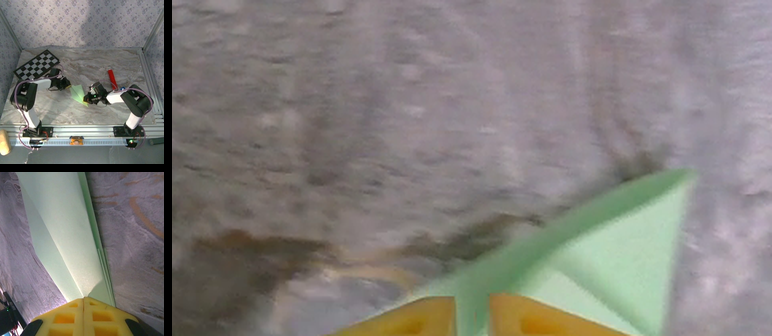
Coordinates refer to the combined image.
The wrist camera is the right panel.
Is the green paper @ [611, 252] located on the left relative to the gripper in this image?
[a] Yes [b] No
b
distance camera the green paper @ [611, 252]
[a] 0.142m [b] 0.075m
a
